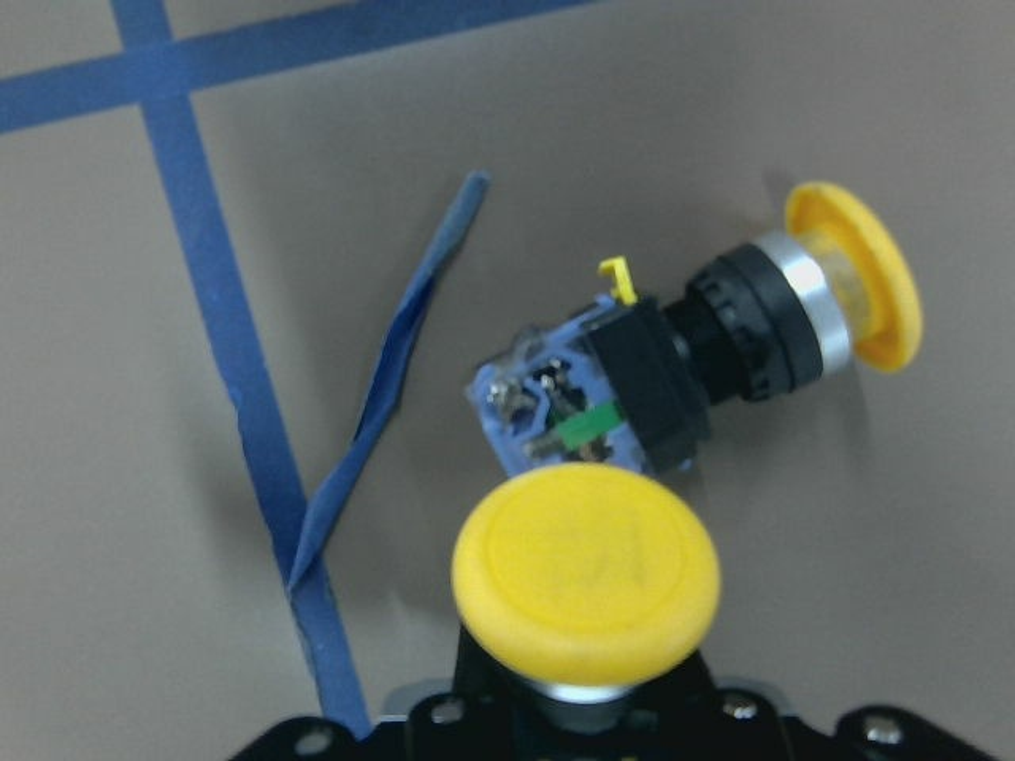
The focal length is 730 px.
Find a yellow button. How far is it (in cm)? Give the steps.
Location: (587, 566)
Edges: (452, 574), (719, 574)
Size in the image = 719 - 452 = 267 px
Real size ≈ 4.5 cm
Depth = focal length × real size / size in the image = 730 × 4.5 / 267 = 12.3 cm
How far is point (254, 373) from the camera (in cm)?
15.5
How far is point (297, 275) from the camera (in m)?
0.153
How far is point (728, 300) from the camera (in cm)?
13.0
